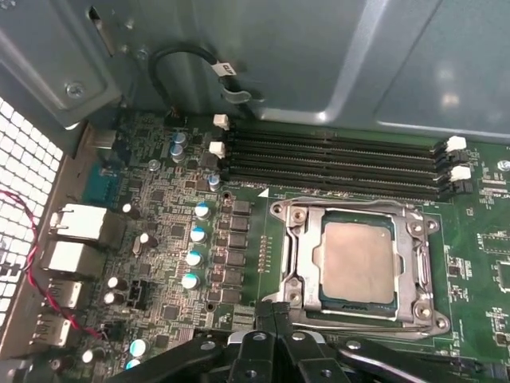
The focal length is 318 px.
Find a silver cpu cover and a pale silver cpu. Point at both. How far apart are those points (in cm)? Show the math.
Silver cpu cover: at (414, 264), depth ≈ 17.6 cm
Pale silver cpu: at (358, 259), depth ≈ 17.6 cm
Difference across the image ≈ 3.1 cm
Depth difference = 17.6 - 17.6 = 0.0 cm
Total distance = √(difference across the image² + depth difference²) = √(3.1² + 0.0²) = 3.1 cm
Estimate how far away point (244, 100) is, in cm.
20.2
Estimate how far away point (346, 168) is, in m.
0.202
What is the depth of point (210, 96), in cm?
20.3
